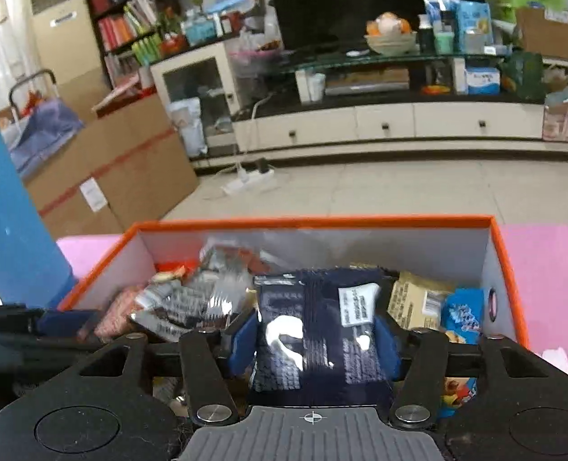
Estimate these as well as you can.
**How far from the camera would you say the surface at 120,201 is, in metres? Answer in a sentence.**
The distance from the camera to the surface at 120,201 is 1.3 meters.

**How much deeper does the surface at 226,184 sit in the image than the surface at 542,117, in metres? Answer in a sentence.**
Relative to the camera, the surface at 226,184 is deeper than the surface at 542,117 by 0.6 meters.

**I need the actual distance from the surface at 491,118 to the surface at 120,201, not the on-screen one. Answer in metres. Answer in a sentence.**
The real-world distance between the surface at 491,118 and the surface at 120,201 is approximately 1.5 meters.

**Of the surface at 162,38 and the surface at 491,118, which has the smaller depth? Answer in a sentence.**
Of the surface at 162,38 and the surface at 491,118, the one in front from the camera's view is the surface at 491,118.

**Am I right that the surface at 271,1 is closer to the camera than the surface at 416,35, or not? Write 1 for yes and 0 for no.**
0

